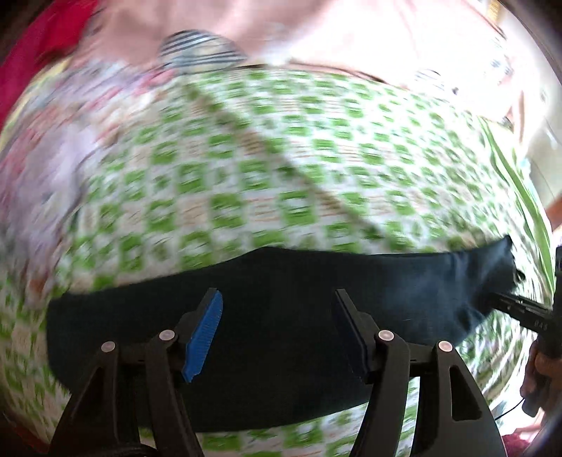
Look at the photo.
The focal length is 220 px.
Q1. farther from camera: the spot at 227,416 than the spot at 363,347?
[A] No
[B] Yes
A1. [B] Yes

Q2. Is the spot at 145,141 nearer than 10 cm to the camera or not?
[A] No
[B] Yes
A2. [A] No

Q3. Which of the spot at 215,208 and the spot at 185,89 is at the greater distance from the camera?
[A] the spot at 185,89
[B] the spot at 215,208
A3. [A] the spot at 185,89

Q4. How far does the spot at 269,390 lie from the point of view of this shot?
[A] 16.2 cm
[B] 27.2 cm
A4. [A] 16.2 cm

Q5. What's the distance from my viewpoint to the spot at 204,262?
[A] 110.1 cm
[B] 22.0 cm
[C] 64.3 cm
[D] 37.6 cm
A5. [B] 22.0 cm

